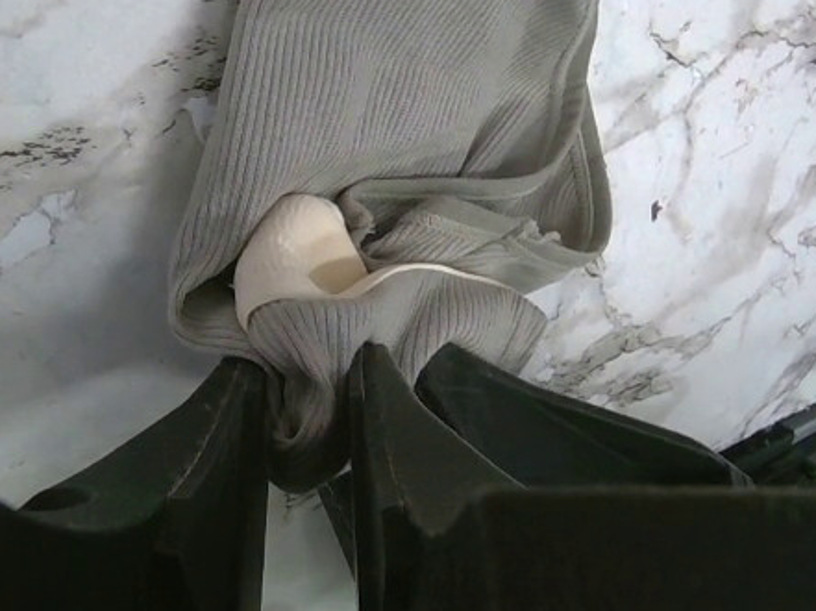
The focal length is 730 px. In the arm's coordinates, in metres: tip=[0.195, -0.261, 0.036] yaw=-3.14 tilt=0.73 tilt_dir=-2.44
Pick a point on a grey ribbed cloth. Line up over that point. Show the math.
Grey ribbed cloth: pixel (415, 36)
Where the gripper would land: (252, 310)
Gap right in the picture ~ 0.032 m
Gap up in the picture ~ 0.061 m
Picture right, in the arm's axes = (cos(yaw), sin(yaw)) = (cos(-3.14), sin(-3.14)) = (-1.000, -0.002)
Picture up, in the arm's axes = (-sin(yaw), cos(yaw)) = (0.002, -1.000)
Move = gap right * picture right + gap up * picture up = 0.032 * (-1.000, -0.002) + 0.061 * (0.002, -1.000) = (-0.032, -0.061) m
Target = tip + move = (0.195, -0.261) + (-0.032, -0.061) = (0.163, -0.322) m
Distance to move = sqrt((-0.032)**2 + (-0.061)**2) = 0.069 m
Lined up before moving (within 0.02 m)? 0.069 >= 0.02, so no
